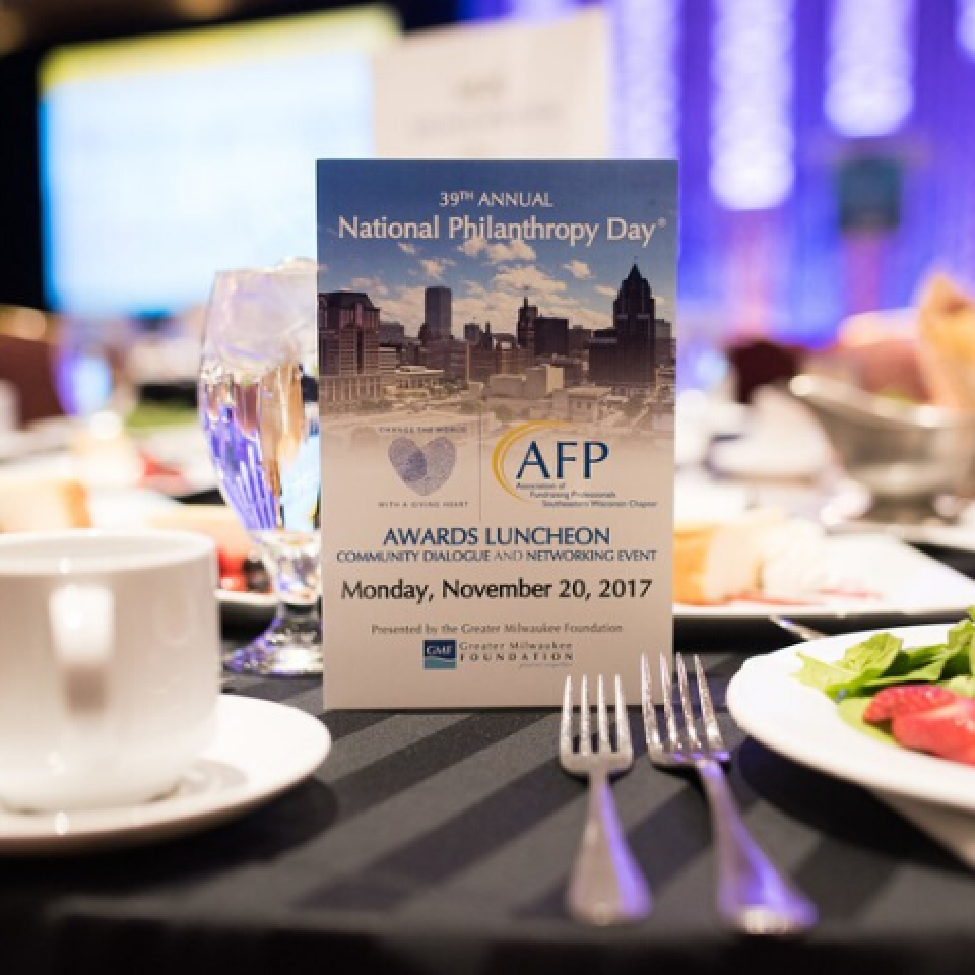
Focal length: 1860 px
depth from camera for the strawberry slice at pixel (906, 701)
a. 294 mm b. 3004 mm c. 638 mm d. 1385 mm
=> c. 638 mm
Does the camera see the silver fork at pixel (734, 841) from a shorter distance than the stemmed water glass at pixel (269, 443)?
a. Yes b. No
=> a. Yes
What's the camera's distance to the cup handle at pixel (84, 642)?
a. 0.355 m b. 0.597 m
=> b. 0.597 m
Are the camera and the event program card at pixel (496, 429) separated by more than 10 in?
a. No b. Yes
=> b. Yes
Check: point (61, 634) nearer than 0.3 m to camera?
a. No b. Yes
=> a. No
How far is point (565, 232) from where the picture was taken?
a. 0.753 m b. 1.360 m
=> a. 0.753 m
